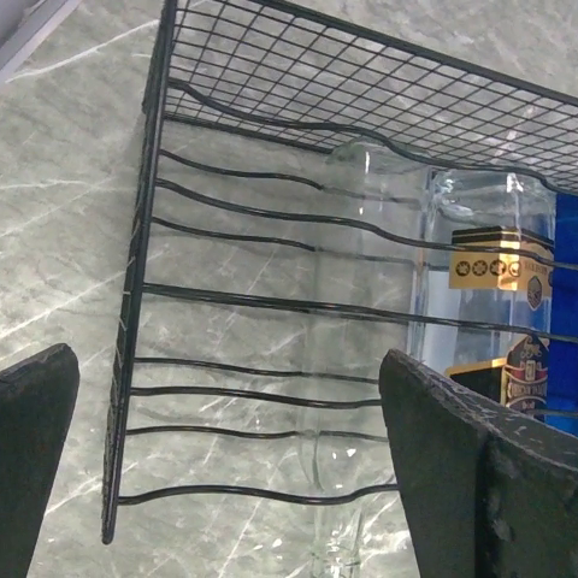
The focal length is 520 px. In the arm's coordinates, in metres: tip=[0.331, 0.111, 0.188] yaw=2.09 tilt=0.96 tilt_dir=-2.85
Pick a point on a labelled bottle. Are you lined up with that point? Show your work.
Labelled bottle: at (491, 207)
Going straight down, the gripper lands at: (150, 330)
Error right in the image: about 0.220 m
Error up in the image: about 0.084 m
Image right, in the arm's axes = (cos(yaw), sin(yaw)) = (cos(2.09), sin(2.09)) = (-0.496, 0.868)
Image up, in the arm's axes = (-sin(yaw), cos(yaw)) = (-0.868, -0.496)
Move = error right * image right + error up * image up = 0.220 * (-0.496, 0.868) + 0.084 * (-0.868, -0.496) = (-0.182, 0.149) m
Goal = tip + move = (0.331, 0.111) + (-0.182, 0.149) = (0.149, 0.260) m
Distance to move = sqrt((-0.182)^2 + 0.149^2) = 0.235 m
Lined up (within 0.02 m)? 0.235 >= 0.02, so no
